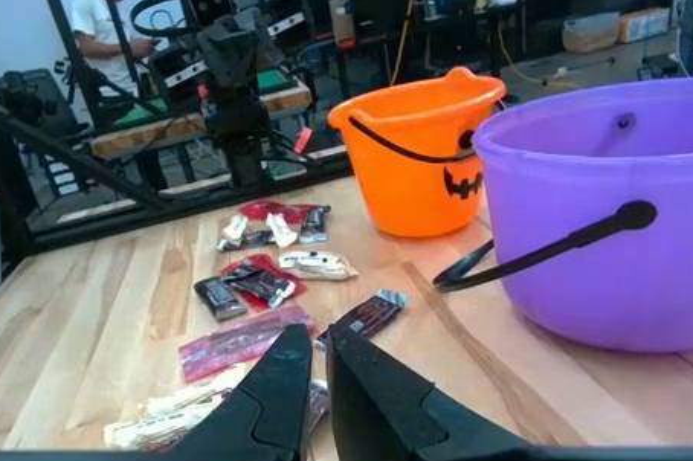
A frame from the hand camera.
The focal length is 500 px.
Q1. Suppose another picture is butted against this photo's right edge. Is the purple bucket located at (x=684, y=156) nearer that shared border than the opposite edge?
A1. yes

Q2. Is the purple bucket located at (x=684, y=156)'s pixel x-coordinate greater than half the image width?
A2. yes

